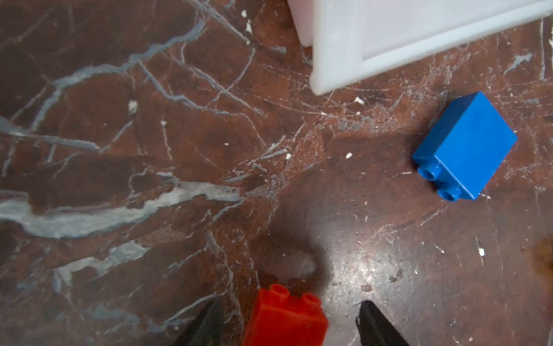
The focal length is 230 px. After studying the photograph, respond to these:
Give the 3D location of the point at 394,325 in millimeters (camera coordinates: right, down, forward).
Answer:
(65, 78, 117)

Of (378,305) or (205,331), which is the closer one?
(205,331)

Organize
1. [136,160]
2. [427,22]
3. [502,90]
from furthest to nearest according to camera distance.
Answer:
1. [502,90]
2. [136,160]
3. [427,22]

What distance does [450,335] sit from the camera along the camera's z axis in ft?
0.399

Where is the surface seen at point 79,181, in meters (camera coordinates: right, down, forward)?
(-0.080, 0.004, 0.099)

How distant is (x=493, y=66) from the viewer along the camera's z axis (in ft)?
0.403

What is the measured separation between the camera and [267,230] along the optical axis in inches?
4.27

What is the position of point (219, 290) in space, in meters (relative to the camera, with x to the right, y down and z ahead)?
(-0.026, 0.051, 0.106)

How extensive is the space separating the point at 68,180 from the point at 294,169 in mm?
94

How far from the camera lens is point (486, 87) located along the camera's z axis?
12.2cm

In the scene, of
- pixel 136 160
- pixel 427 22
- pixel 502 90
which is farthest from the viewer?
pixel 502 90

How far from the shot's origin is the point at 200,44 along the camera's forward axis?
0.341 feet

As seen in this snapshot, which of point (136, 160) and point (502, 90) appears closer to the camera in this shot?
point (136, 160)

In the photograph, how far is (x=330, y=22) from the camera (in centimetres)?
6.4

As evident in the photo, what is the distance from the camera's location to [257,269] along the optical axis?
0.108 m

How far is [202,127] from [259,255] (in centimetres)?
6.1

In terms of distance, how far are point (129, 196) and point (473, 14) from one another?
0.149 meters

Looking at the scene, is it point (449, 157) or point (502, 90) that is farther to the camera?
point (502, 90)

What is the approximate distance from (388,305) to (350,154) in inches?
3.12

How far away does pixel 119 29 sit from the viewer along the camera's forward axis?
0.100 metres

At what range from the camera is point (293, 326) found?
0.095 metres

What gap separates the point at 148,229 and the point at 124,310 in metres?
0.034

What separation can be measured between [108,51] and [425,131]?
0.496 ft
